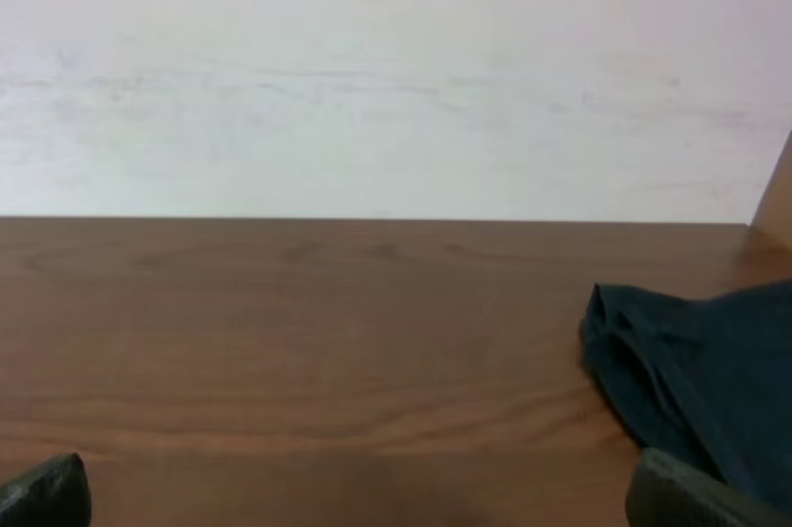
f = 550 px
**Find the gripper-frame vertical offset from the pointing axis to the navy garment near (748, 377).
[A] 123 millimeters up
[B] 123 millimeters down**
B

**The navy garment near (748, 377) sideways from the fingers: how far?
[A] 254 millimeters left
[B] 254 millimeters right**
B

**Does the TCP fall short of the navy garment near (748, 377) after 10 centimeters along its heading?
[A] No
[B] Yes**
B

